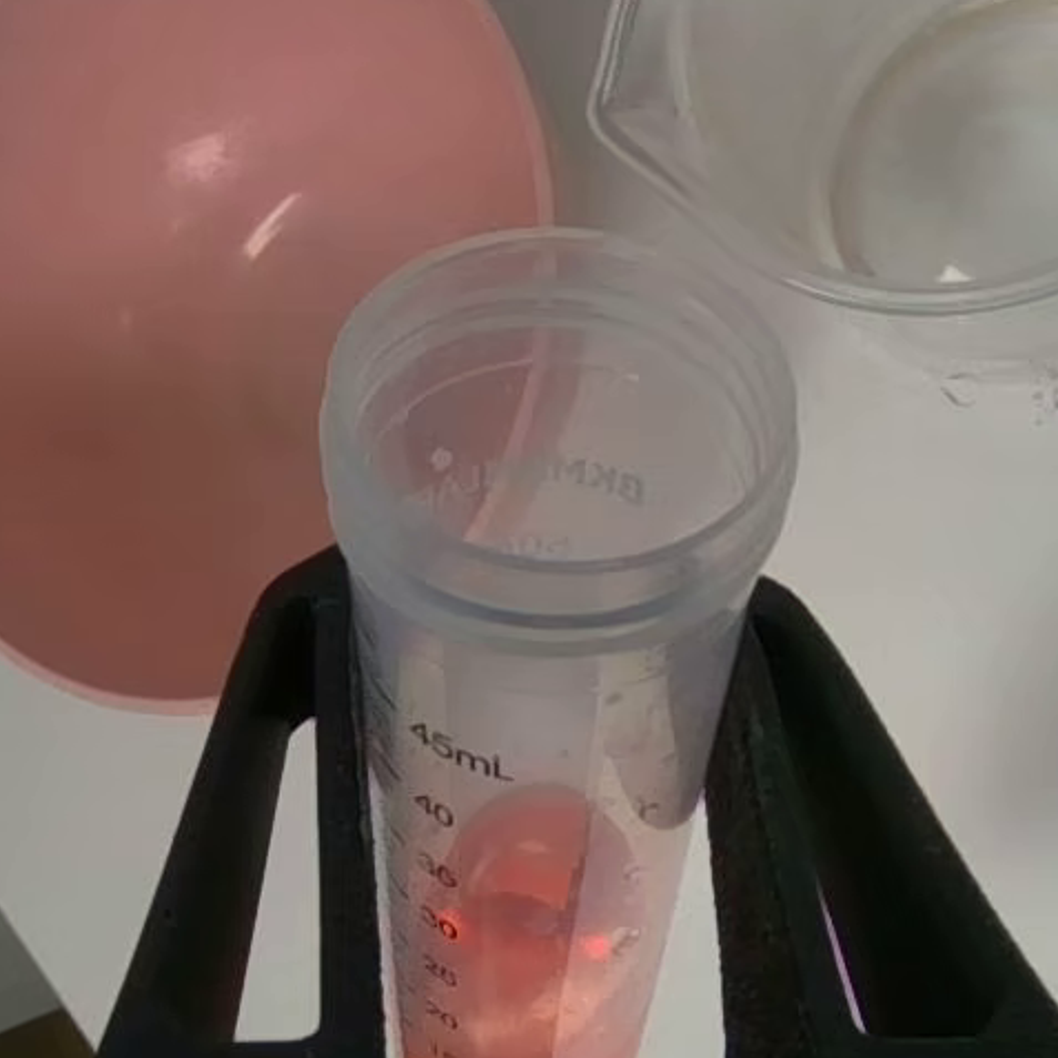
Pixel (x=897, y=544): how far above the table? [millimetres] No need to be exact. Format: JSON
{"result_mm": 0}
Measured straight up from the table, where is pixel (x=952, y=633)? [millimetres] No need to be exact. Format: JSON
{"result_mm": 0}
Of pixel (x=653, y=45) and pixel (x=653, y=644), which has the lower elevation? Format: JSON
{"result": "pixel (x=653, y=45)"}
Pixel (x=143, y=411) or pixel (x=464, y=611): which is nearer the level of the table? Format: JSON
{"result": "pixel (x=143, y=411)"}
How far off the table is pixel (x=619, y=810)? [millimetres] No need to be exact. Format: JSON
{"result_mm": 174}
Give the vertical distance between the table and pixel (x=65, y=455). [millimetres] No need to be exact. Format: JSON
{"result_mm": 40}
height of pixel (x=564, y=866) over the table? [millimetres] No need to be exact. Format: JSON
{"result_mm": 173}
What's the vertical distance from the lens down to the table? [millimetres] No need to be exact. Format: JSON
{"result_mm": 285}
